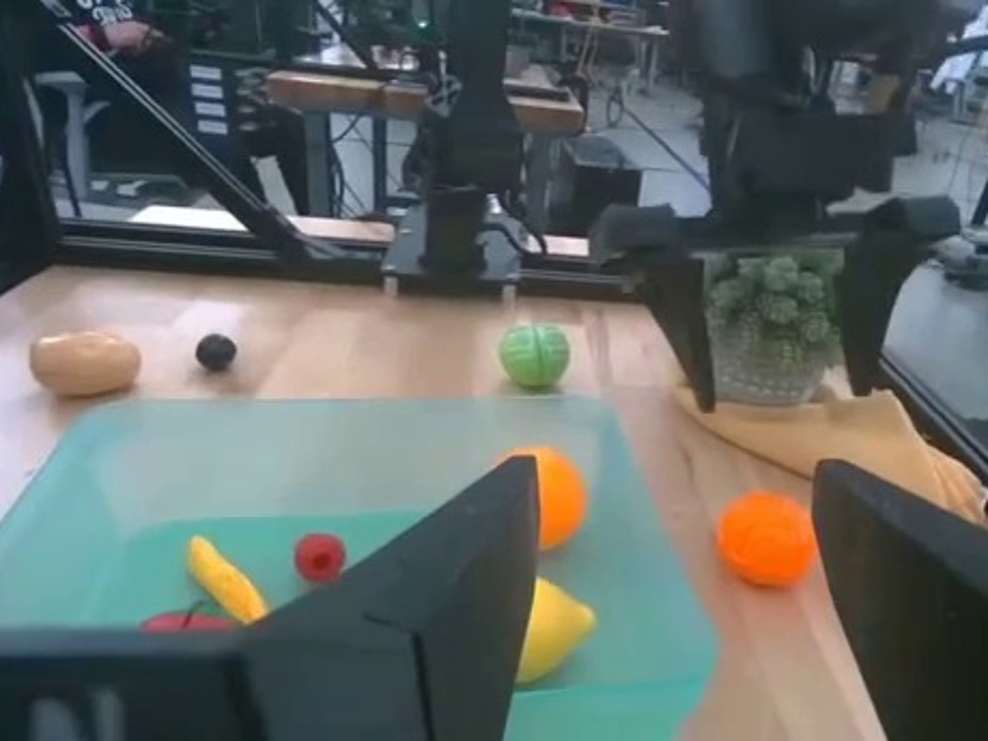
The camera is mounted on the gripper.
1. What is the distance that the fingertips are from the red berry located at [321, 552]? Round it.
~27 centimetres
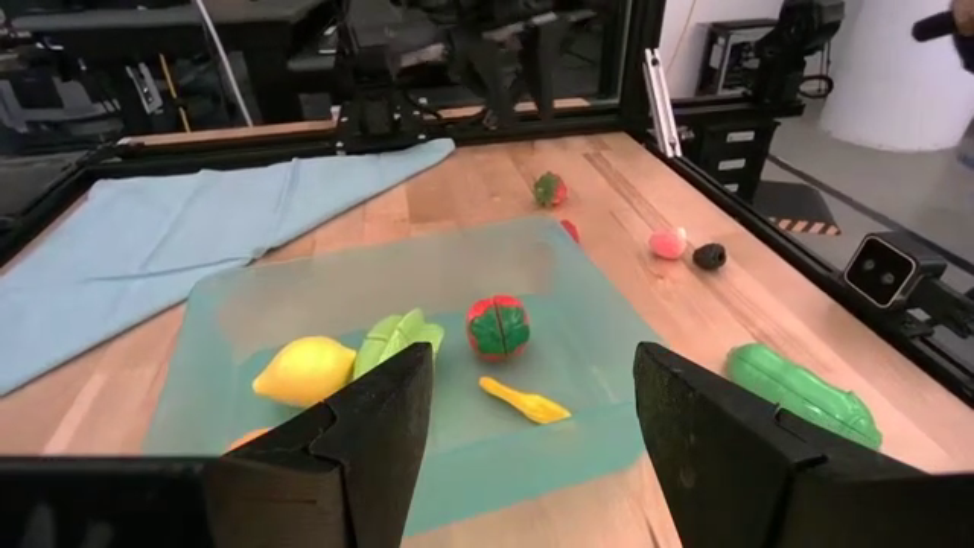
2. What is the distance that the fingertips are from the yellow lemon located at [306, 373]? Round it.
~22 centimetres
